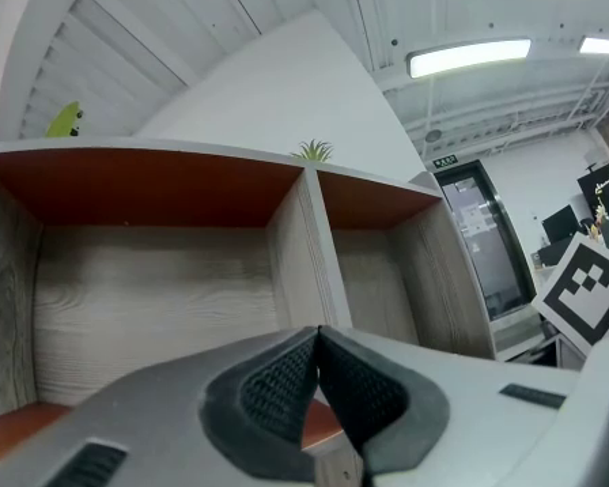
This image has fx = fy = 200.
Prompt: Distance to pixel [446, 125] exceeds distance to pixel [331, 393] by how much (metres)? Roughly is fine.
Response: ~1.71 metres

Prompt: How far is pixel [403, 370] from me, looking through this camera (metres)? Roughly is fine.
Response: ~0.06 metres

Prompt: If I'm looking through this camera, how far away is pixel [320, 38] (metres)? Roughly is fine.
Response: ~0.73 metres

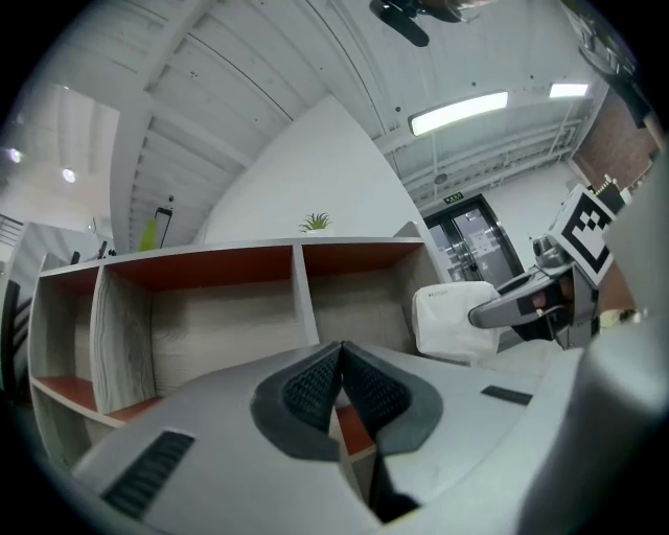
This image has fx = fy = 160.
Prompt: Distance to pixel [460, 183] exceeds distance to pixel [243, 308] by how much (metres)? Roughly is fine.
Response: ~1.93 metres

Prompt: How far is pixel [382, 372] from me, looking through this camera (metres)? Roughly is fine.
Response: ~0.07 metres

Prompt: If I'm looking through this camera, how far away is pixel [306, 150] (metres)? Roughly is fine.
Response: ~0.84 metres

